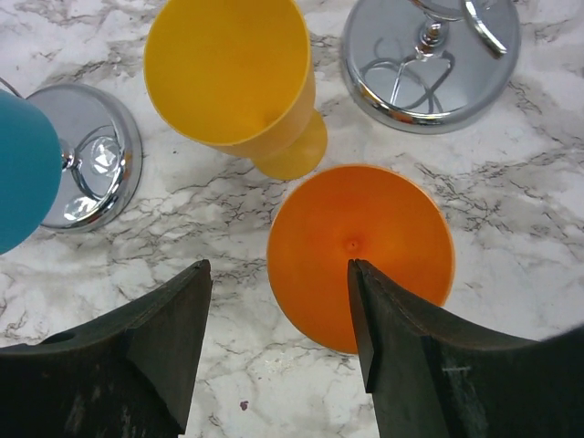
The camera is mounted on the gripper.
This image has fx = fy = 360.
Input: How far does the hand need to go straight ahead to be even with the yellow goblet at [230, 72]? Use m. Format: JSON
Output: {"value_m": 0.122}
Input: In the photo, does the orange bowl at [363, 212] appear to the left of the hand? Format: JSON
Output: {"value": false}
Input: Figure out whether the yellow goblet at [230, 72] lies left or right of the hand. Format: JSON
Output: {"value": "left"}
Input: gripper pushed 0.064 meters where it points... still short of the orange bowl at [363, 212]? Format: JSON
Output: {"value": false}
